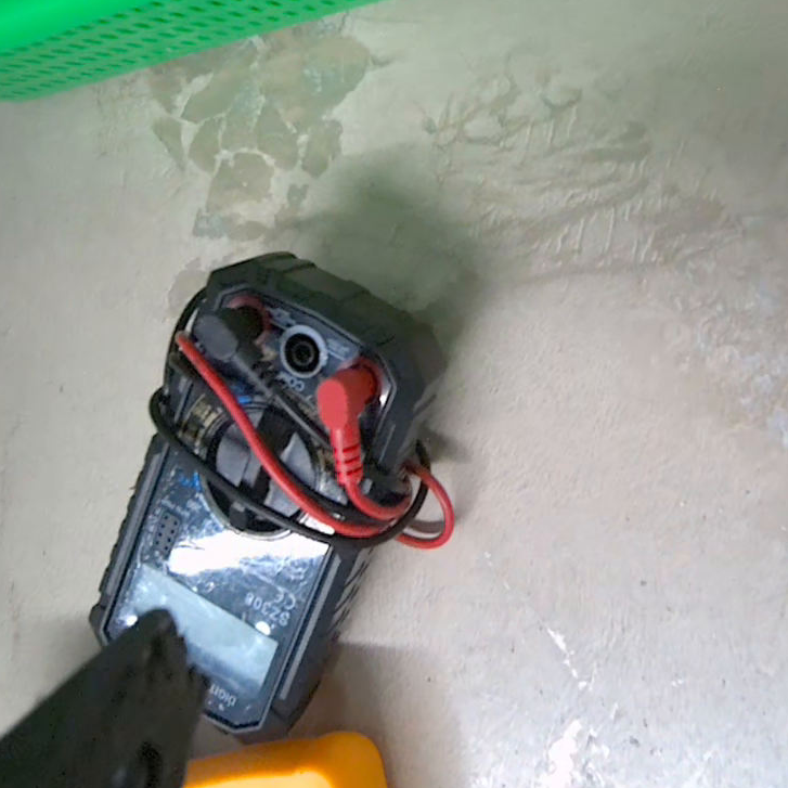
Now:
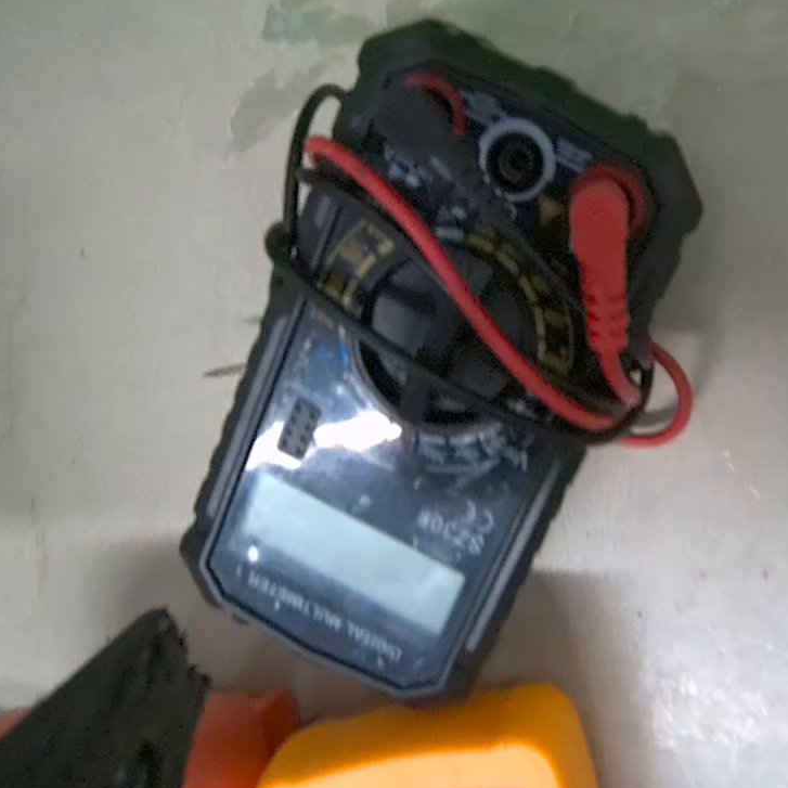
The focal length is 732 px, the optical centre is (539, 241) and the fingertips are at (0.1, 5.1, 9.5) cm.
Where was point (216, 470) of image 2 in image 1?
[113, 561]
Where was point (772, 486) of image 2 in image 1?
[517, 580]
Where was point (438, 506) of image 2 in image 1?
[258, 590]
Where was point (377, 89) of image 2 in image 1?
[216, 305]
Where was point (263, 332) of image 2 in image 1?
[146, 464]
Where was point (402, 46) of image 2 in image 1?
[232, 276]
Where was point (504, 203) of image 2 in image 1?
[296, 380]
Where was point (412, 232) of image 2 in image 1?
[227, 404]
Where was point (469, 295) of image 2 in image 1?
[264, 446]
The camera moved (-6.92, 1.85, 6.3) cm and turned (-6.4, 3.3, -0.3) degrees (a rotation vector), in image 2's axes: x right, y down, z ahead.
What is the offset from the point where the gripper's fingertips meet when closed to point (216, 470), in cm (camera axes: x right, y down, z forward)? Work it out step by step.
In image 1: (113, 561)
Lens distortion: small
Corrected for the turn = (113, 561) rotated by (6.4, -3.3, 0.3) degrees = (73, 475)
Disparity in x = 73 − 216 = -143 px
Pixels from centre = 73 − 539 = -466 px
Depth = (focal length × move right − pixels from centre × move ahead) ÷ disparity = (732 × (-6.92) − (-466) × 6.3) ÷ (-143) = (-5065.44 − (-2935.8)) ÷ (-143) = -2129.64 ÷ (-143) = 14.9 cm
Right of the camera ≈ -6.6 cm
Down from the camera ≈ 4.4 cm
From the fingertips = (right, down, depth) − fingertips = (-6.6, 4.4, 14.9) − (0.1, 5.1, 9.5) = (-6.7, -0.7, 5.4) cm
If I closed now, would that point be between the fingertips? no
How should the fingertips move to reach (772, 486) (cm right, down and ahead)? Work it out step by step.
In image 1: (517, 580)
Lens distortion: small
Corrected for the turn = (517, 580) rotated by (6.4, -3.3, 0.3) degrees = (475, 486)
Disparity in x = 475 − 772 = -297 px
Pixels from centre = 475 − 539 = -64 px
Depth = (focal length × move right − pixels from centre × move ahead) ÷ disparity = (732 × (-6.92) − (-64) × 6.3) ÷ (-297) = (-5065.44 − (-403.2)) ÷ (-297) = -4662.24 ÷ (-297) = 15.7 cm
Right of the camera ≈ 5.0 cm
Down from the camera ≈ 4.9 cm
From the fingertips = (right, down, depth) − fingertips = (5.0, 4.9, 15.7) − (0.1, 5.1, 9.5) = (4.9, -0.2, 6.2) cm
If I closed now, would that point be between the fingertips? no
